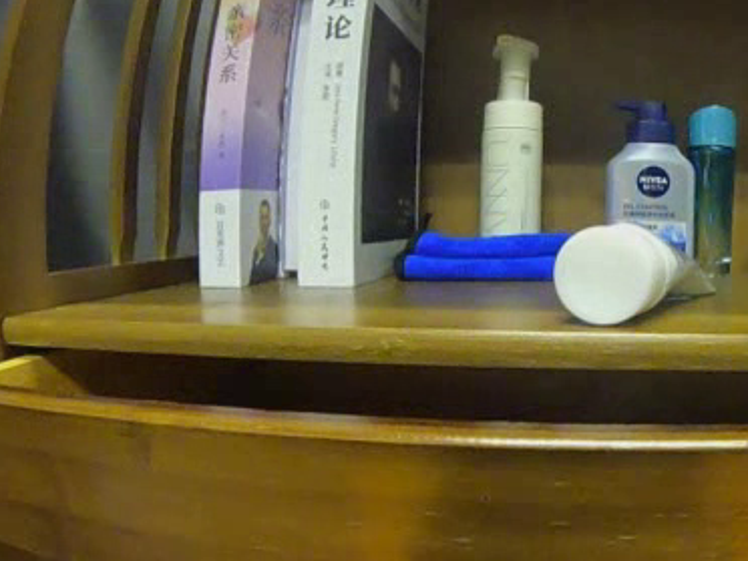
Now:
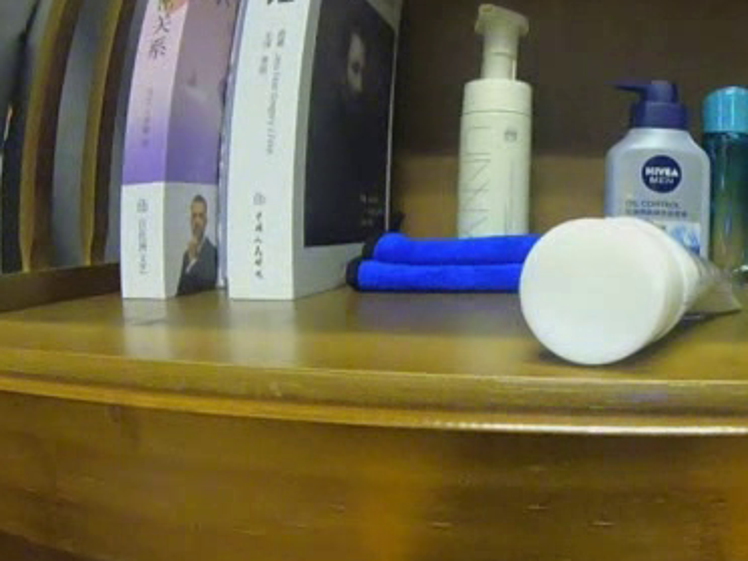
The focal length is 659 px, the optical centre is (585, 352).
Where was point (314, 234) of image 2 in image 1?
[369, 232]
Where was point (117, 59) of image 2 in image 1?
[185, 78]
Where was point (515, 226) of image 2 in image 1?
[530, 225]
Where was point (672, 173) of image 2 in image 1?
[662, 181]
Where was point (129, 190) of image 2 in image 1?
[208, 195]
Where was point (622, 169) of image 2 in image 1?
[619, 178]
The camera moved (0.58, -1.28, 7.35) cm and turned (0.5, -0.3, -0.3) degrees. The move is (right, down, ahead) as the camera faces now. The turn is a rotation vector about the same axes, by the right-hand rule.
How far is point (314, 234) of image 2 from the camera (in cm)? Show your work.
In image 1: (369, 232)
Lens distortion: too large to triangulate
Depth by eye ≈ 28.9 cm
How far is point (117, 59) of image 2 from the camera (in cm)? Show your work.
In image 1: (185, 78)
Lens distortion: too large to triangulate
Depth by eye ≈ 26.3 cm
